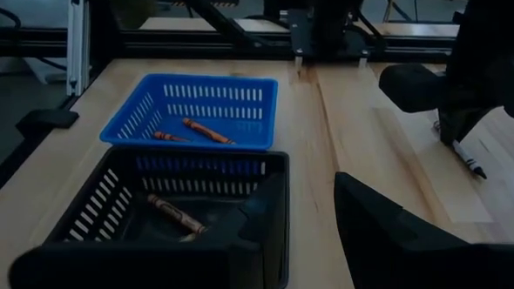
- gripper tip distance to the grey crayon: 286 mm
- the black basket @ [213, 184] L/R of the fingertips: left
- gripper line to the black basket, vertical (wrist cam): 77 mm down
